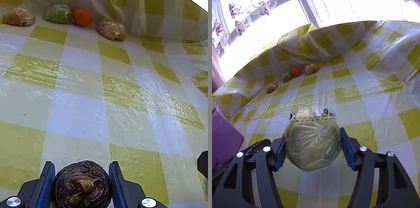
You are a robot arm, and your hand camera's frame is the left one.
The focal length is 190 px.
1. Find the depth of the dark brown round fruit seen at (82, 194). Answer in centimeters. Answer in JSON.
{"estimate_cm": 9.1}
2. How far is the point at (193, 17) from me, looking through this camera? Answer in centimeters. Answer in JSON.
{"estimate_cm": 41.9}
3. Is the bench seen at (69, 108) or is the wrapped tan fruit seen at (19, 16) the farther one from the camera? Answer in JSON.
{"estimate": "wrapped tan fruit"}
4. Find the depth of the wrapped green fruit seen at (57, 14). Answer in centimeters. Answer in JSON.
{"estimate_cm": 32.5}
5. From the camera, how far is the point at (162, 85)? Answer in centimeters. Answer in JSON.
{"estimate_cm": 30.2}
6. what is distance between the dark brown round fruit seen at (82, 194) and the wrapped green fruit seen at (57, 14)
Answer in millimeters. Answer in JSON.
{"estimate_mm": 331}
